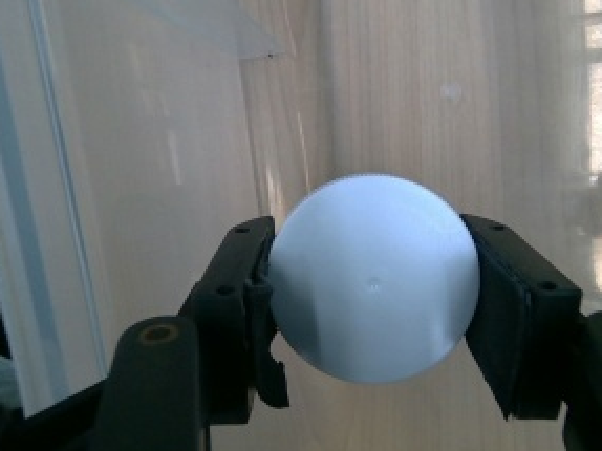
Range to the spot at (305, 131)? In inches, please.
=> 6.1 in
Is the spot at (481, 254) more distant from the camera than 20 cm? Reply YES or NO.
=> NO
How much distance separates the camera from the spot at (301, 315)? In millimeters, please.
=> 86 mm
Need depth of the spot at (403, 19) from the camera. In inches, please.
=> 5.6 in
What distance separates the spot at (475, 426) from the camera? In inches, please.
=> 6.5 in
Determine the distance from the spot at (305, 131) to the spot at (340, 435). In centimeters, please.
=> 11.5 cm
